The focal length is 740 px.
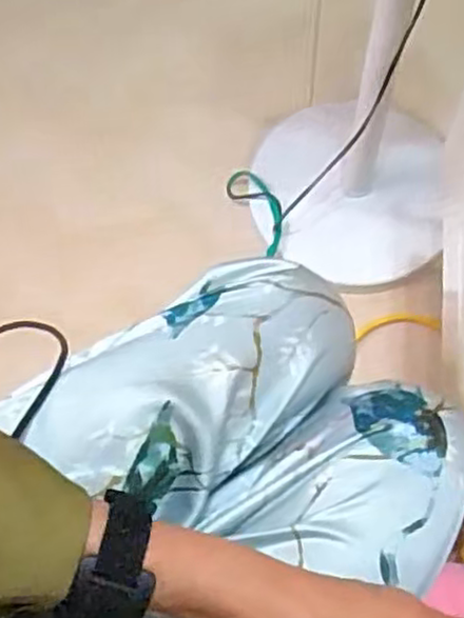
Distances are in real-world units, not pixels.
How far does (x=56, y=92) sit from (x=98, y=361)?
828 millimetres

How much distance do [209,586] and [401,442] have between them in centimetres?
16.4

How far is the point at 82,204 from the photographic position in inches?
43.34

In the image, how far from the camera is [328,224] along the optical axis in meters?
0.978

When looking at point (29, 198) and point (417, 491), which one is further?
point (29, 198)

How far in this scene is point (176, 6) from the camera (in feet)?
3.847

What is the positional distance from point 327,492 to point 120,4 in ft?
3.104

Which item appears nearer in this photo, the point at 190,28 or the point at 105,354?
the point at 105,354

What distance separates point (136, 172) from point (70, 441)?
689mm

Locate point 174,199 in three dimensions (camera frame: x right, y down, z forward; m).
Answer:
(-0.076, -0.141, 1.047)

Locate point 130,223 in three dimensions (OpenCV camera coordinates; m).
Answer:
(-0.138, -0.111, 1.069)

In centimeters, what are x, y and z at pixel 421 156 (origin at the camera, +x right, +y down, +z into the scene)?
(23.7, -18.4, 95.5)

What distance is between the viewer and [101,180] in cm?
110.3

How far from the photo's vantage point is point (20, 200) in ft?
3.778

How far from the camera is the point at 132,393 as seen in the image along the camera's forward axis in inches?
18.05

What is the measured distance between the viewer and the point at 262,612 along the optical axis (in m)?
0.328

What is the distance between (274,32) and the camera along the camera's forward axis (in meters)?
1.175

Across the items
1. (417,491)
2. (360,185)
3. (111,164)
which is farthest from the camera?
(111,164)

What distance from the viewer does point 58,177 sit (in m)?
1.145

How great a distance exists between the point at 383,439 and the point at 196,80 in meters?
0.839

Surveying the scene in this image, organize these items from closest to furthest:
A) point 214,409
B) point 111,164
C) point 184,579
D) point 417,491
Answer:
point 184,579 → point 417,491 → point 214,409 → point 111,164

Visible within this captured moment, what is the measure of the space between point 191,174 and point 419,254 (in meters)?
0.324

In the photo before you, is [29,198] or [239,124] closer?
[239,124]
